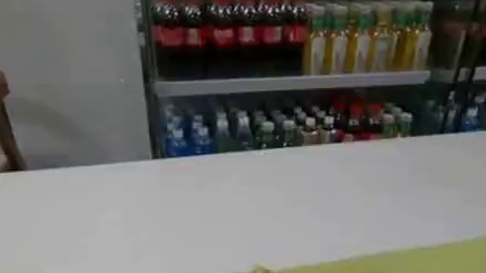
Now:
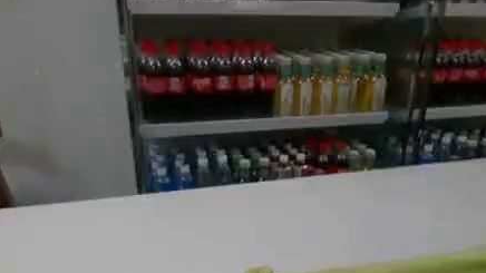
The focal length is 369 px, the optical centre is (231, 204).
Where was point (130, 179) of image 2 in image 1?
[145, 143]
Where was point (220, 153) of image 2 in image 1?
[241, 114]
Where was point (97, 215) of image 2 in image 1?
[99, 184]
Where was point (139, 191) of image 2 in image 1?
[154, 155]
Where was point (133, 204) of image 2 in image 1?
[142, 171]
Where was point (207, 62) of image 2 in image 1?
[230, 11]
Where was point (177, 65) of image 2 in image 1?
[196, 14]
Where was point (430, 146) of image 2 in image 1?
[474, 110]
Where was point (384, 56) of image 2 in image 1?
[430, 5]
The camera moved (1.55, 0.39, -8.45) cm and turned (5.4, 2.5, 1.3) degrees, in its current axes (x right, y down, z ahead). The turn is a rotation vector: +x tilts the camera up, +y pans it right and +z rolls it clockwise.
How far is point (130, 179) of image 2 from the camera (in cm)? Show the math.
In image 1: (145, 143)
Lens distortion: small
With the camera's turn undone = (145, 143) rotated by (-5.4, -2.5, -1.3) degrees = (128, 180)
Parallax in x = 128 - 130 = -2 px, too small to triangulate
Depth by eye ≈ 181.4 cm
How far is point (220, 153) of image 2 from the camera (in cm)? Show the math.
In image 1: (241, 114)
Lens distortion: small
With the camera's turn undone = (241, 114) rotated by (-5.4, -2.5, -1.3) degrees = (223, 150)
Parallax in x = 223 - 220 = 3 px, too small to triangulate
Depth by eye ≈ 132.7 cm
